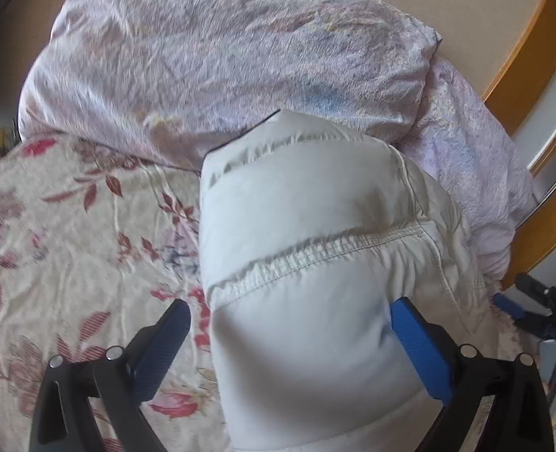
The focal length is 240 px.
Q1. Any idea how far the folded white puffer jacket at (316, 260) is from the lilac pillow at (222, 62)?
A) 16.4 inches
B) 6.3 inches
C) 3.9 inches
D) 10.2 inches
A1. D) 10.2 inches

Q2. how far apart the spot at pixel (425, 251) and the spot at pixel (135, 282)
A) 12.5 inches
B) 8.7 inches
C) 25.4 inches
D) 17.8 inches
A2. B) 8.7 inches

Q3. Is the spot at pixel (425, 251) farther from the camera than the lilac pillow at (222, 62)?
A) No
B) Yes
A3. A) No

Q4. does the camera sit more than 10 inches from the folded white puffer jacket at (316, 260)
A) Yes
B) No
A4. B) No

